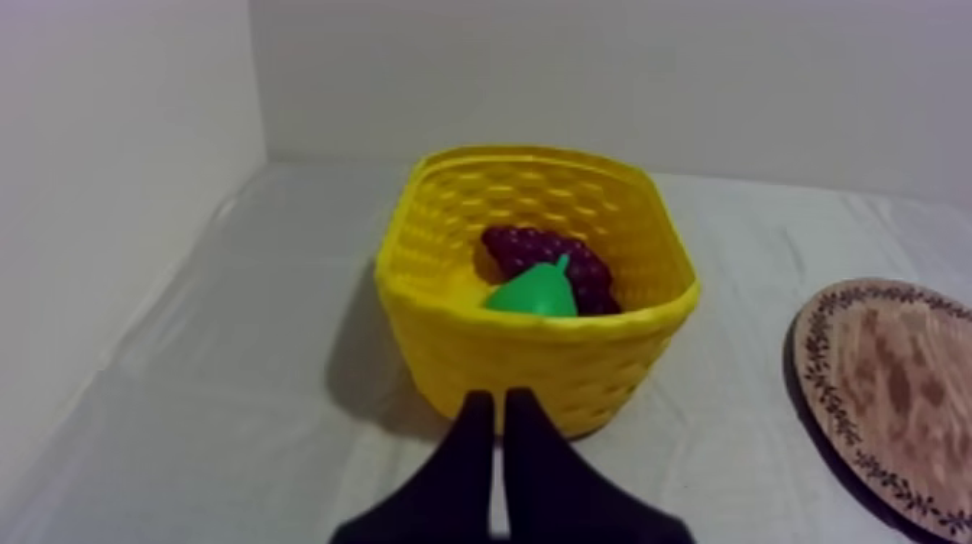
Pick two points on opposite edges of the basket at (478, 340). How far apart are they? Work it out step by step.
Physical size ≈ 17.4 cm
Opposite edges: (376, 262), (689, 314)
Apparent size = √((689 - 376)² + (314 - 262)²) = 317 px
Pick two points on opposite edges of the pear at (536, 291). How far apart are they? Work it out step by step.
Physical size ≈ 5.9 cm
Opposite edges: (487, 300), (571, 285)
Apparent size = √((571 - 487)² + (300 - 285)²) = 85 px
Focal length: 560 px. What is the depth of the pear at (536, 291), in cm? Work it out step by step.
Depth = focal length × physical size / apparent size = 560 × 5.9 / 85 = 38.9 cm
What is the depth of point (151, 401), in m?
0.367
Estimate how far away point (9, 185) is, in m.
0.282
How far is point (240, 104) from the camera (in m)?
0.629
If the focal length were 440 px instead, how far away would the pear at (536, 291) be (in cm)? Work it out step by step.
Depth = focal length × physical size / apparent size = 440 × 5.9 / 85 = 30.5 cm
